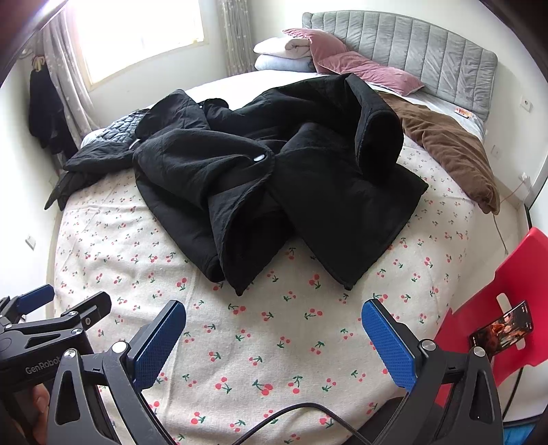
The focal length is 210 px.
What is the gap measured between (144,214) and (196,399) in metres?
0.307

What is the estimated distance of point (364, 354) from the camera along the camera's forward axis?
169mm

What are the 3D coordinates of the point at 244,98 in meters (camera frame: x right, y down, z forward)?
(-0.126, -0.581, 0.724)

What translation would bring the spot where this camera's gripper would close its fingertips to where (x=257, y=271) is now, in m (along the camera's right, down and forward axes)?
(-0.020, -0.002, 0.092)

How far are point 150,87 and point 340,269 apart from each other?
2.549 m

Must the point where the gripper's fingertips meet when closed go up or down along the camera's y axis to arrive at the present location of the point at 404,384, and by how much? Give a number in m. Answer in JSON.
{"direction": "down", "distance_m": 0.022}

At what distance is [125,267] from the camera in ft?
0.839

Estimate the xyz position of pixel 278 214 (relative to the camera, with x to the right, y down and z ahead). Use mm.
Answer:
(4, -28, 245)

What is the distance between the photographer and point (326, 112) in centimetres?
39.2

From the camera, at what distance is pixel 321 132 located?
37.7 cm

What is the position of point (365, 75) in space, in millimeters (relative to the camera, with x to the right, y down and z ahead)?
(563, -1023, 931)

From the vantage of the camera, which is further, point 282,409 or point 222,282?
point 222,282

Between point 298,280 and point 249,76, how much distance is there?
4.777 ft

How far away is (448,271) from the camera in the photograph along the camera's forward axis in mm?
218

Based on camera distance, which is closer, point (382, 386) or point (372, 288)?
point (382, 386)

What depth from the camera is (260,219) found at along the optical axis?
0.241m

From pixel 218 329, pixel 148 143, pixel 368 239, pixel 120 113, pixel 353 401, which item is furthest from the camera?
pixel 120 113

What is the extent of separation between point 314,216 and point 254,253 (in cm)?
8.2

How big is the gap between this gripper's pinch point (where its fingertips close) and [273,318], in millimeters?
84

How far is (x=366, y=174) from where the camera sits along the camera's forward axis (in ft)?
0.999

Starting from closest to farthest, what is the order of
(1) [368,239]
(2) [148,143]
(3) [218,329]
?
1. (3) [218,329]
2. (1) [368,239]
3. (2) [148,143]

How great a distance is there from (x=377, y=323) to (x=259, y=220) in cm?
17.7

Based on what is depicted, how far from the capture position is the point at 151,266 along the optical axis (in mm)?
251

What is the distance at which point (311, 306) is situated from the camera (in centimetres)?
20.7

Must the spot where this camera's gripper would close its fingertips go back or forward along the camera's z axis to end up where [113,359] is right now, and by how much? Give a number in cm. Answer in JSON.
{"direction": "back", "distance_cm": 7.6}

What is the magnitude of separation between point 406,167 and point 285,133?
0.880ft

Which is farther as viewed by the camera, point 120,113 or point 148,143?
point 120,113
